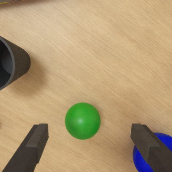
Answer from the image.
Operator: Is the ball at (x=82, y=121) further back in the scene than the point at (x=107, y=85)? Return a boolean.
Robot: false
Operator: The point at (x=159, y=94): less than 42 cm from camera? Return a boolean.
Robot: true
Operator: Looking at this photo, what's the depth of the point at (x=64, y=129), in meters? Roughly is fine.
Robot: 0.27
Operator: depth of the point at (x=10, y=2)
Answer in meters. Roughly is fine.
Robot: 0.22
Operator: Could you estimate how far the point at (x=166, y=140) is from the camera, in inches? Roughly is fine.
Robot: 11
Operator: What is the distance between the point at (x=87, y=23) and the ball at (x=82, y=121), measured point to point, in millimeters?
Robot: 174
